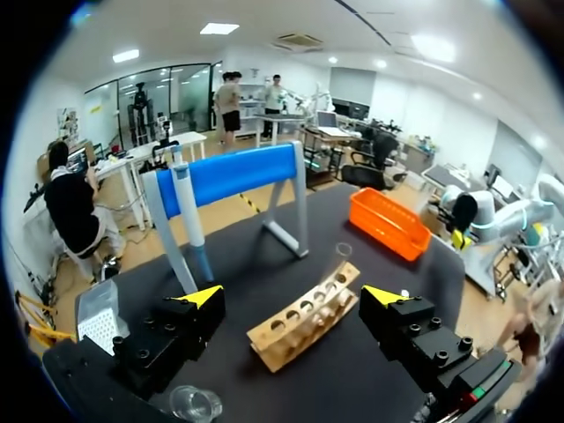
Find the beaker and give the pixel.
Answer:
(195,404)

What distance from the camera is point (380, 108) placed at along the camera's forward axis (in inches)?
166.29

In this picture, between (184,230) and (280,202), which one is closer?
(184,230)

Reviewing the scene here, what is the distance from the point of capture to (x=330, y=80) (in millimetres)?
4951

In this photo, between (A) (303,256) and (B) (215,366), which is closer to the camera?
(B) (215,366)

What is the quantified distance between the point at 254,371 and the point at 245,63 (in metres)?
5.097

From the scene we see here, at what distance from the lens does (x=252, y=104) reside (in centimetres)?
390.8

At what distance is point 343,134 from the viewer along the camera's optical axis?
2.075 metres

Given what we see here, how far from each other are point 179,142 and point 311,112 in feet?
6.565

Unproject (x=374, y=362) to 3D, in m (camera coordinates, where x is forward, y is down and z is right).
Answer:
(0.265, 0.282, 0.164)

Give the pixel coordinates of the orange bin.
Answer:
[388, 225]

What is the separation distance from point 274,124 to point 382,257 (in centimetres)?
287.9

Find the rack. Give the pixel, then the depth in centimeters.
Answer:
[304, 318], 26.5 centimeters

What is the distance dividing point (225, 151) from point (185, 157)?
0.803 m

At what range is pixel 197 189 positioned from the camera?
0.839ft

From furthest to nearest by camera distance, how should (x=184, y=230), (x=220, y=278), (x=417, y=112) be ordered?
1. (x=417, y=112)
2. (x=184, y=230)
3. (x=220, y=278)

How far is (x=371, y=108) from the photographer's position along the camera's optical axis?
14.540ft

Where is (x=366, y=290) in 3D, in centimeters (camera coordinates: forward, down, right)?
(10.0, 4.2, 4.4)

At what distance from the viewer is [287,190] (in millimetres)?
2315

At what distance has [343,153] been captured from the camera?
2599mm
